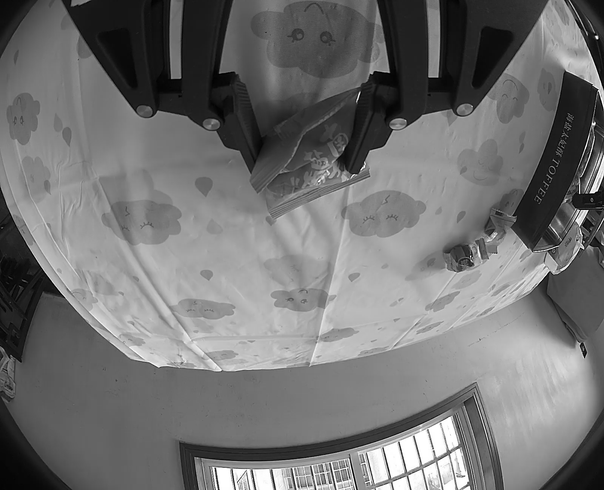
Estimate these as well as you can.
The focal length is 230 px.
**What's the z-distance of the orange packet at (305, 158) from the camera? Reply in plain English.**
Around 9.4 cm.

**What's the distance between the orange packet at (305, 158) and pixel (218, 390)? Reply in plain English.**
It's about 110.8 cm.

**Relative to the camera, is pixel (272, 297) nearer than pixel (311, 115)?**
No

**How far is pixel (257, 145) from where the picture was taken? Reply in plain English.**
I'd say 9.7 cm.

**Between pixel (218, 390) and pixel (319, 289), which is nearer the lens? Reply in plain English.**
That's pixel (319, 289).

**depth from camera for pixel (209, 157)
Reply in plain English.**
I'd estimate 12.0 cm.

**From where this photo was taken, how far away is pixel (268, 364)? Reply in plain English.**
36.3 cm or so.

